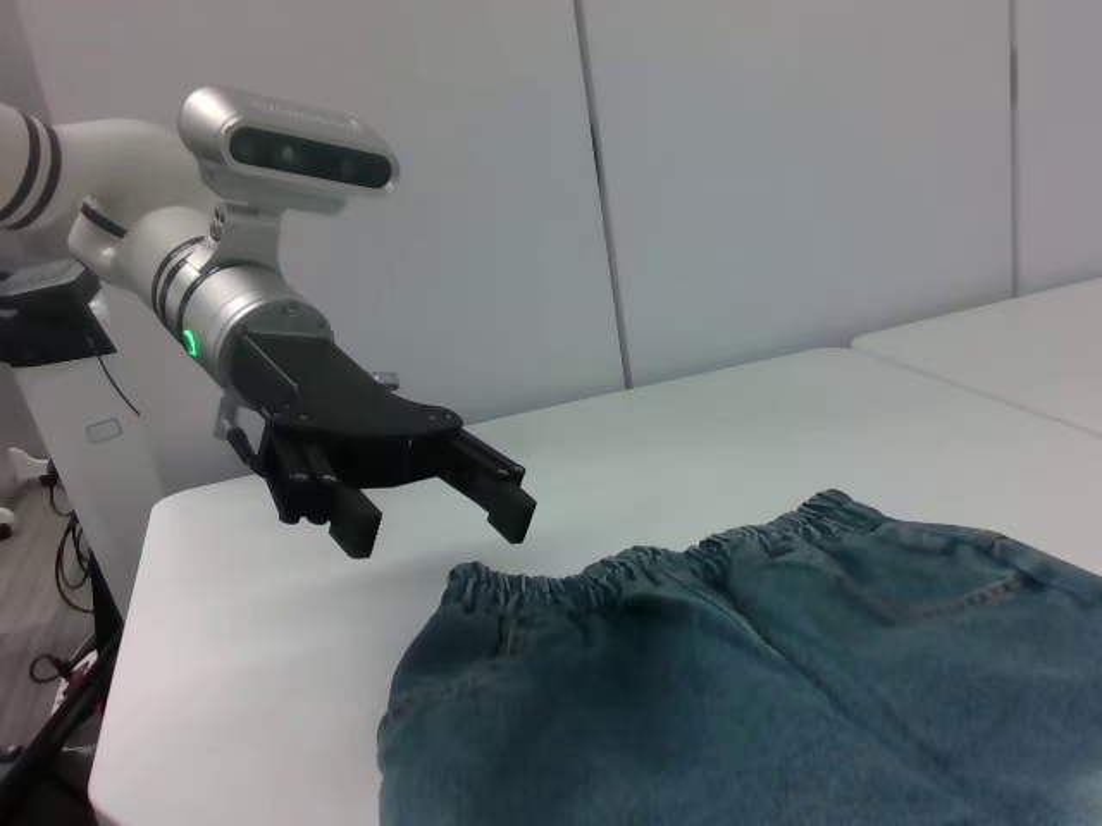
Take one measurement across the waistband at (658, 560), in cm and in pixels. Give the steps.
Physical size ~ 23.1 cm
Endpoints: (441, 604), (883, 516)
Size in the image = sqrt((883 - 441)**2 + (604 - 516)**2) = 451 px
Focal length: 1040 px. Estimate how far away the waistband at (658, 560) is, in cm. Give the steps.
Depth = focal length * physical size / size in the image = 1040 * 23.1 / 451 = 53.3 cm
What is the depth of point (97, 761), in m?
0.475
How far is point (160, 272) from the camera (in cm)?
50.9
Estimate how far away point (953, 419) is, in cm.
72.3
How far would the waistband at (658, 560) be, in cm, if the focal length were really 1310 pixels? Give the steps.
Depth = focal length * physical size / size in the image = 1310 * 23.1 / 451 = 67.1 cm
